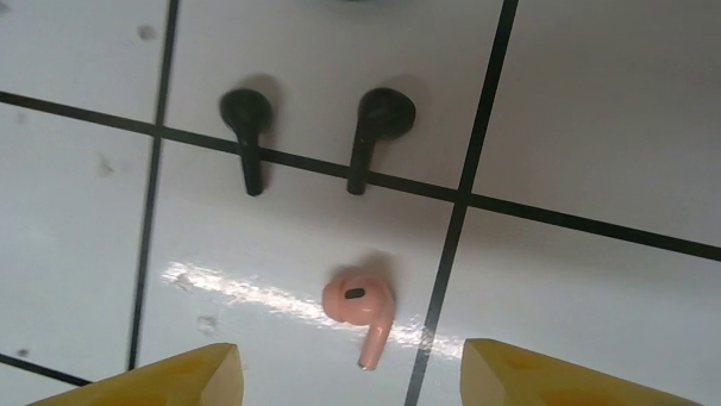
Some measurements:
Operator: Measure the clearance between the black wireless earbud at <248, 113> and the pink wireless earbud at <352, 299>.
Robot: 0.035 metres.
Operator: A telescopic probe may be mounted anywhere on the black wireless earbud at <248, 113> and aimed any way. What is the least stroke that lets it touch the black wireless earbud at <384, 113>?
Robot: 0.026 metres.
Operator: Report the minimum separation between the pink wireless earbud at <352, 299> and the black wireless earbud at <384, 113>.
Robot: 0.024 metres.
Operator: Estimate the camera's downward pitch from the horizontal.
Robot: 77°.
